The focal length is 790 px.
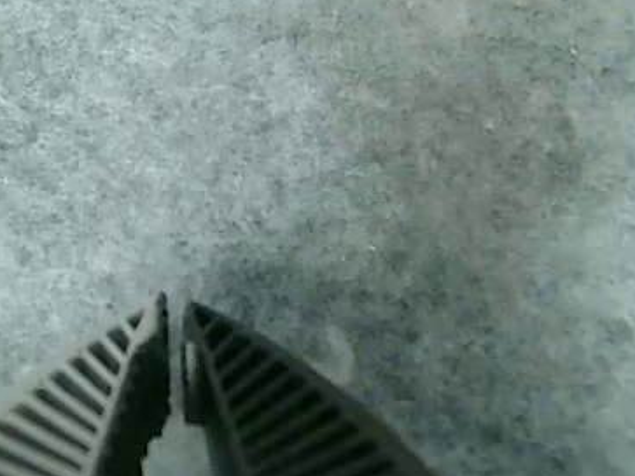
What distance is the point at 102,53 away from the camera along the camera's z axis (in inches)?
6.52

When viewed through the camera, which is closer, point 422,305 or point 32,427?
point 32,427

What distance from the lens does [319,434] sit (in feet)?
0.317

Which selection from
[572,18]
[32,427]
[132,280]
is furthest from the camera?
[572,18]

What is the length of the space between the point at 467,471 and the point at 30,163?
105 millimetres

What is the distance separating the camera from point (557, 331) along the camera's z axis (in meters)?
0.164

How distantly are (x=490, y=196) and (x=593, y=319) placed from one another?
0.031 meters

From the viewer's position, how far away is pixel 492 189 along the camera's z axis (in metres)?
0.169

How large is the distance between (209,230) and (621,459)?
90 mm

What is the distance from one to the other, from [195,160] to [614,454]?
99mm

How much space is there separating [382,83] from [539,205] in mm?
41

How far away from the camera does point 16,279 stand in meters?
0.153

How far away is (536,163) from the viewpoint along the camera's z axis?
171mm

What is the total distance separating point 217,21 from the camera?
170 millimetres

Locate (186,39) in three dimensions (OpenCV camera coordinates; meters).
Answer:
(-0.029, -0.043, 0.169)

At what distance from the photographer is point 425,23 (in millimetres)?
176

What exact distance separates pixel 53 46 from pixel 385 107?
7.3cm

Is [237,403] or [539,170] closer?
[237,403]

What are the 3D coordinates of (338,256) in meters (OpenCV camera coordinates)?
(0.004, 0.004, 0.162)

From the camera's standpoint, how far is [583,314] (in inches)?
6.52

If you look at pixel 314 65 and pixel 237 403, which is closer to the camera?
pixel 237 403

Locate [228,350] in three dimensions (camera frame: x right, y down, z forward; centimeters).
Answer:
(-1.3, 1.6, 11.6)

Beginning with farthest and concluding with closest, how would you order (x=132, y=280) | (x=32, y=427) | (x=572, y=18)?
(x=572, y=18), (x=132, y=280), (x=32, y=427)
